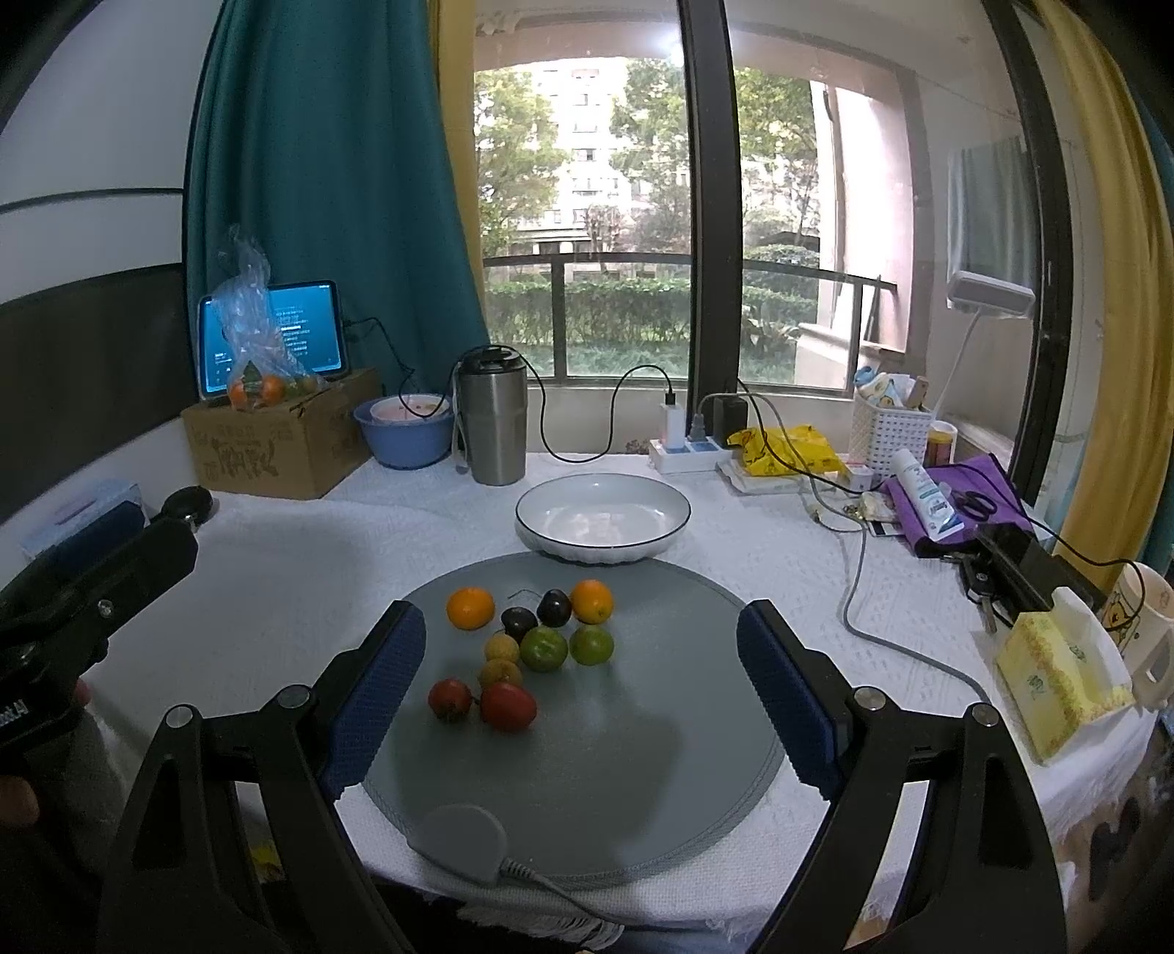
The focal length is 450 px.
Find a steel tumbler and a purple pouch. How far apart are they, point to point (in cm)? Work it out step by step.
Steel tumbler: pixel (494, 414), depth: about 54.0 cm
Purple pouch: pixel (915, 525), depth: about 38.9 cm
Difference in the image plane: about 48.3 cm
Depth difference = 54.0 - 38.9 = 15.1 cm
Total distance = sqrt(difference in the image plane^2 + depth difference^2) = sqrt(48.3^2 + 15.1^2) = 50.6 cm
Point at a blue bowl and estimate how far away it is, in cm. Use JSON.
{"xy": [406, 435], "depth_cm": 57.5}
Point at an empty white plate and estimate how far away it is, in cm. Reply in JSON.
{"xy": [602, 517], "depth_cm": 48.9}
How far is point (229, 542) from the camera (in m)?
0.420
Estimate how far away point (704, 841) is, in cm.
17.1
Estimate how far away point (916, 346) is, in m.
1.648
